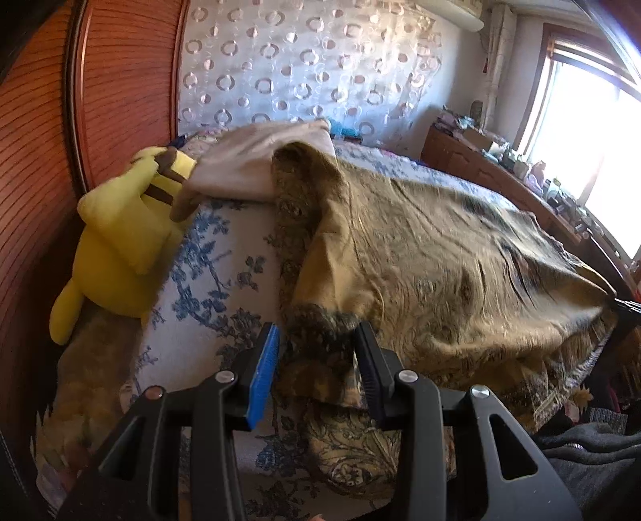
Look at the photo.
> Which lies at a shorter distance from the camera: the point at (x=193, y=80) or the yellow plush toy near (x=119, y=240)?
the yellow plush toy near (x=119, y=240)
> Which is nearer to us in this shot, the ochre paisley-patterned cloth near (x=440, y=261) or the pale folded cloth near (x=256, y=164)?
the ochre paisley-patterned cloth
> distance the pale folded cloth near (x=256, y=164) and the bed near (x=224, y=256)
Round it. Write numbers in words.
fourteen centimetres
> Work out how far the bed near (x=224, y=256) is from the camera's viewpoint. Round it. Write numbers in words.
eighteen centimetres
> What's the spatial distance between the yellow plush toy near (x=119, y=240) and the ochre paisley-patterned cloth near (x=440, y=261)? Round it. Write numbers in words.
thirty-nine centimetres
